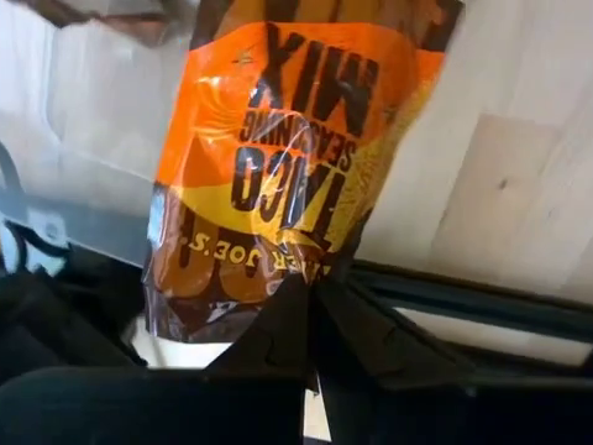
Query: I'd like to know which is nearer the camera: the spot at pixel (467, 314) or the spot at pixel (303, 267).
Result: The spot at pixel (303, 267) is the nearer one.
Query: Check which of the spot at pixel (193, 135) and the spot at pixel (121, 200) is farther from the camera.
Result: The spot at pixel (121, 200).
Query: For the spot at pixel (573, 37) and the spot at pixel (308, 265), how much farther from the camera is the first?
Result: The spot at pixel (573, 37) sits 13.1 centimeters further back.
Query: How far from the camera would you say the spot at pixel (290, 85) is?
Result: About 9.5 centimeters from the camera.
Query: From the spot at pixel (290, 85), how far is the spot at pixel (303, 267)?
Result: About 4.4 centimeters apart.
